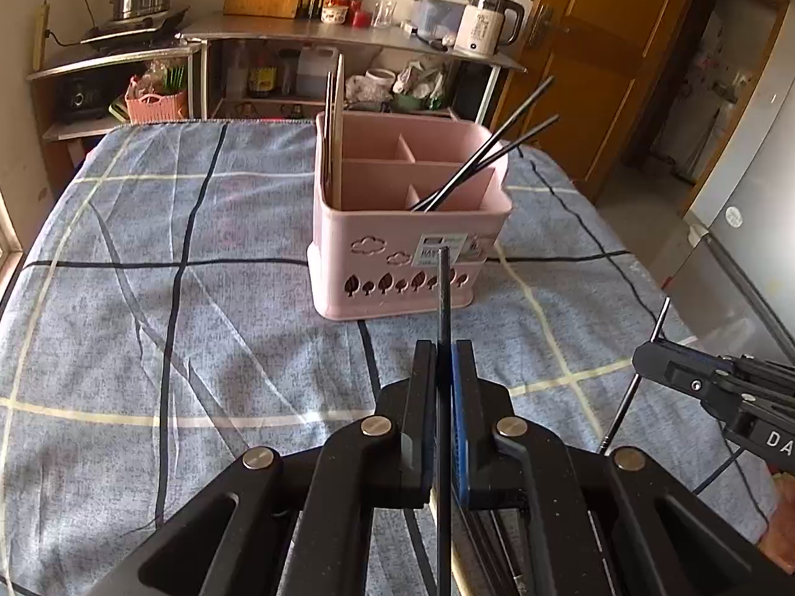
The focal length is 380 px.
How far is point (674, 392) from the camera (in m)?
0.332
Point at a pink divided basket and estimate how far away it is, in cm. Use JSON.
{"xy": [373, 250], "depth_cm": 27.3}
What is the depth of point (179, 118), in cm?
97.4
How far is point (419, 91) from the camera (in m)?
1.531
